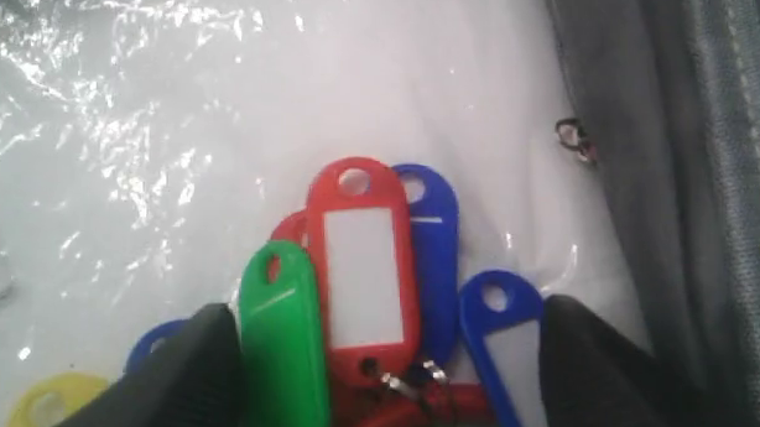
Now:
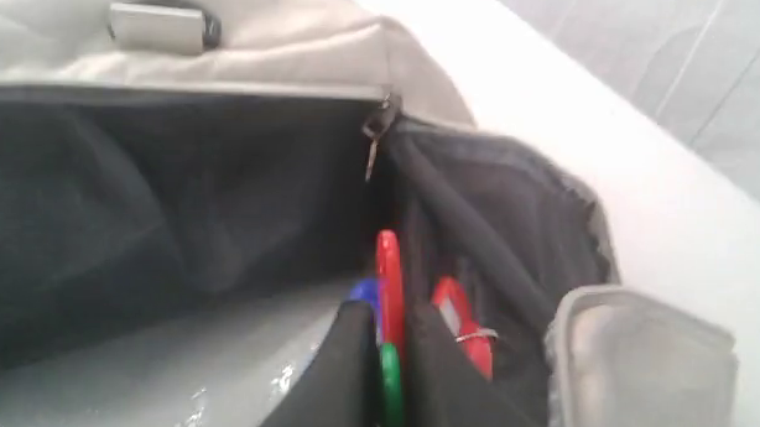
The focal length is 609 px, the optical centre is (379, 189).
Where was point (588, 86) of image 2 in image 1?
out of view
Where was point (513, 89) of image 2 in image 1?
out of view
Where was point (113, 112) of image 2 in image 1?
out of view
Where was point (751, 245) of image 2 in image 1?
out of view
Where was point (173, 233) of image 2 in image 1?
out of view
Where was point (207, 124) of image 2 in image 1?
out of view
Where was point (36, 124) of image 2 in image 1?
out of view
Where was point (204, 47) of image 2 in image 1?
out of view
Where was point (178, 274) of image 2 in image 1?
out of view
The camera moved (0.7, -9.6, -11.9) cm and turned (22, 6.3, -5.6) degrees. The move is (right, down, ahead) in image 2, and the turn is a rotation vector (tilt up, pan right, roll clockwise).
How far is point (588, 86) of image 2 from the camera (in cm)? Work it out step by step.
Same point in image 1: out of view, so can't triangulate
Depth by eye ≈ 62.3 cm
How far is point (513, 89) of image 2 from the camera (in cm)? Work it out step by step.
Same point in image 1: out of view, so can't triangulate
Depth by eye ≈ 59.8 cm
